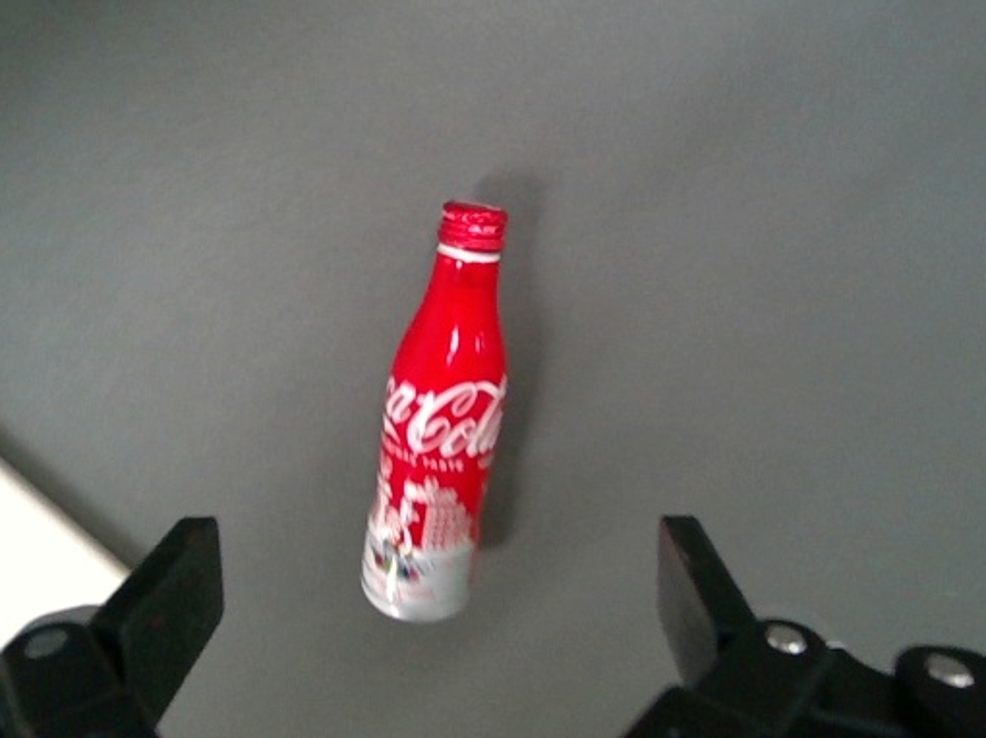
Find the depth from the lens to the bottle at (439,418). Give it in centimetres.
29.3
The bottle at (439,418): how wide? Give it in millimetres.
46
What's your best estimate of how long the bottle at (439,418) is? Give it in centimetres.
18.0
